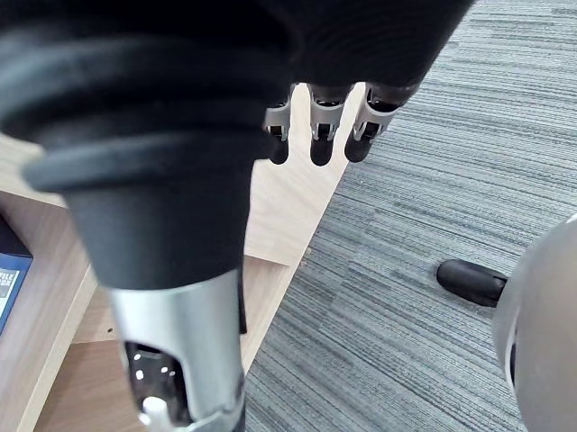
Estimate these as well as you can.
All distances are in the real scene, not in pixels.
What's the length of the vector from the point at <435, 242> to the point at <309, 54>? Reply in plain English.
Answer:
The point at <309, 54> lies at a distance from the point at <435, 242> of about 59.4 centimeters.
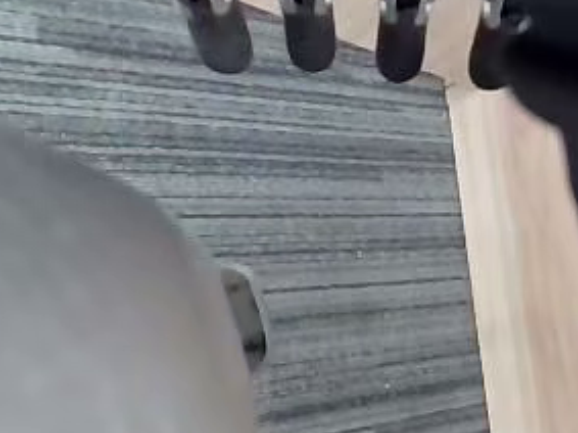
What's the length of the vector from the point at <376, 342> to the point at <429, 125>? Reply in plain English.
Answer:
The point at <429, 125> lies at a distance from the point at <376, 342> of about 21.5 centimeters.
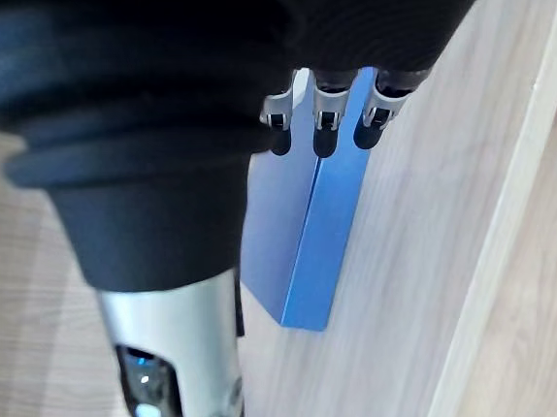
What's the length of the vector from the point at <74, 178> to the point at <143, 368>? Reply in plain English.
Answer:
The point at <143, 368> lies at a distance from the point at <74, 178> of about 4.4 centimeters.
